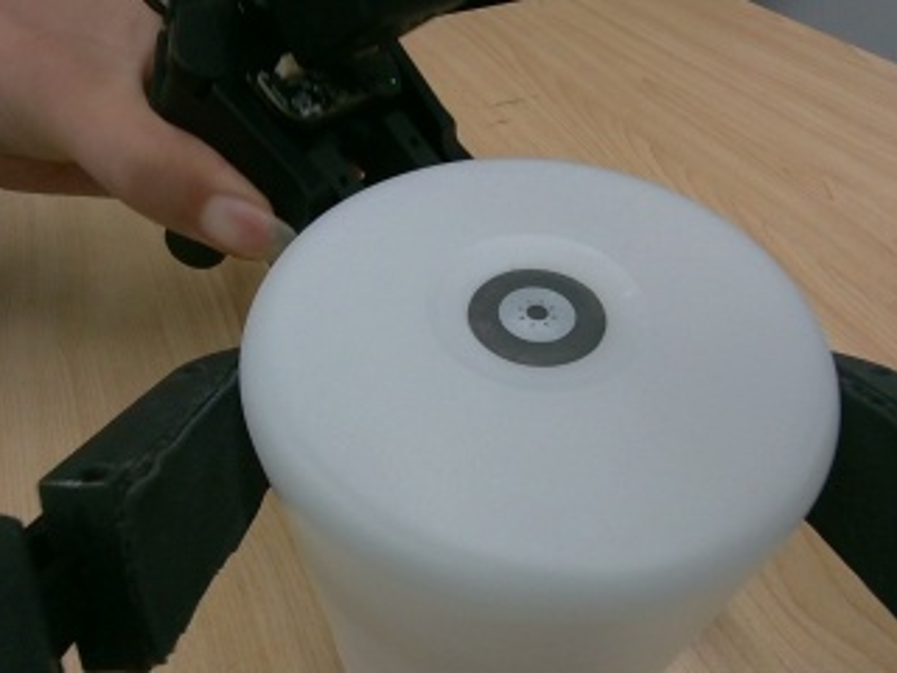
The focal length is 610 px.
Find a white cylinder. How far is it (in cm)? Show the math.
Location: (542, 385)
Edges: (248, 416), (836, 416)
Apparent span = 836 - 248 = 588 px
True span ~ 6.6 cm
Distance = focal length * true span / apparent span = 610 * 6.6 / 588 = 6.8 cm
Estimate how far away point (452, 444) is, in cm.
6.3
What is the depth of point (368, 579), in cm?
6.1
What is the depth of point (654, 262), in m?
0.084
